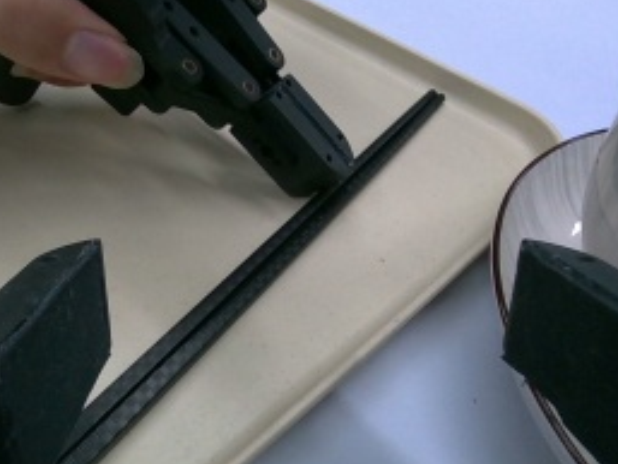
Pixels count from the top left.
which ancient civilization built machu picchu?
the inca built machu picchu.

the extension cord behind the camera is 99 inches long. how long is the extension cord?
99 inches

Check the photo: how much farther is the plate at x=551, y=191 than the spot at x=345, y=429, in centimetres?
3.3

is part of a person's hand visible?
yes, some fingers show at the top left.

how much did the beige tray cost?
can't tell from the photo

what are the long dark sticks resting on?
they're lying on the beige tray.

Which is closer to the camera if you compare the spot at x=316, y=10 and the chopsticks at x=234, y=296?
chopsticks at x=234, y=296

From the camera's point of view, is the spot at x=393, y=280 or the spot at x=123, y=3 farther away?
spot at x=393, y=280

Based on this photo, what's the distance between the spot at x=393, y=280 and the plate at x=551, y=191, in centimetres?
5.7

